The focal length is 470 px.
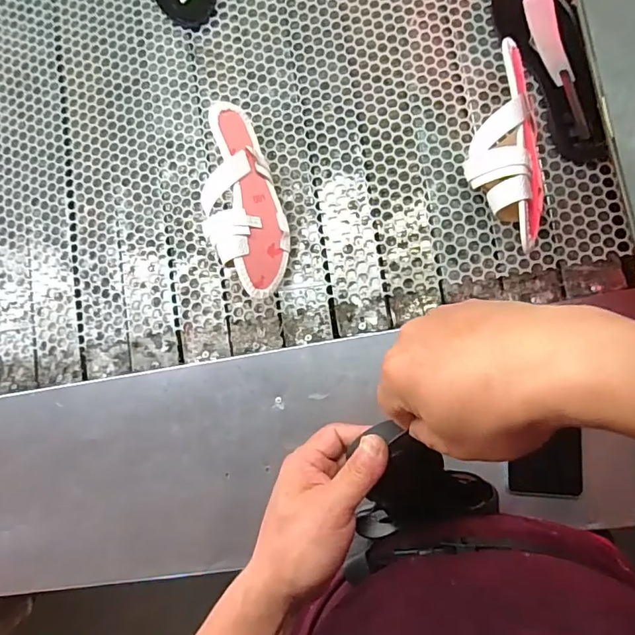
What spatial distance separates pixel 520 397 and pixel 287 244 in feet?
1.301

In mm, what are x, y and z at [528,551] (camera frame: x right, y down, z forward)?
(143, 158, 315)

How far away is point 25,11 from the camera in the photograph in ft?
2.167

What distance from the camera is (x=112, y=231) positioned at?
617 millimetres

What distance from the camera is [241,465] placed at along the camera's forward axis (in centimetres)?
53.9

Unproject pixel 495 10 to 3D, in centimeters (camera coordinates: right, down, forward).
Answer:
(21.5, -37.1, 56.3)

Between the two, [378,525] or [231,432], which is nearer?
[378,525]

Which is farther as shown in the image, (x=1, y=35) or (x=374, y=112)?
(x=1, y=35)

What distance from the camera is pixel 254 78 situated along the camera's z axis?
60.7cm

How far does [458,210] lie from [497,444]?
393 millimetres

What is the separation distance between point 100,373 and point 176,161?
293mm

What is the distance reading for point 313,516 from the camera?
290 millimetres

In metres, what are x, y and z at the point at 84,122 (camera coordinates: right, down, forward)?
(-0.318, -0.266, 0.636)

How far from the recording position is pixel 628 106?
1.186 feet

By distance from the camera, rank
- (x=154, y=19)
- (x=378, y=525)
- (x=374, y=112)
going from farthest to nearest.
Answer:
1. (x=154, y=19)
2. (x=374, y=112)
3. (x=378, y=525)

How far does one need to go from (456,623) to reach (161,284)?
1.609 feet

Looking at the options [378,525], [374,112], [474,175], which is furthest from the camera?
[374,112]

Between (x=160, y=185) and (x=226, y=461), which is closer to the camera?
(x=226, y=461)

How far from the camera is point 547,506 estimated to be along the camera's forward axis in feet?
1.595

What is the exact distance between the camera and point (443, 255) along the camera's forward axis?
0.551m

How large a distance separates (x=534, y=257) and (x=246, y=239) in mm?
331

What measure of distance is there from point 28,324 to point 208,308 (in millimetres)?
254

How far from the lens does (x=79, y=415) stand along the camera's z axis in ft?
1.886
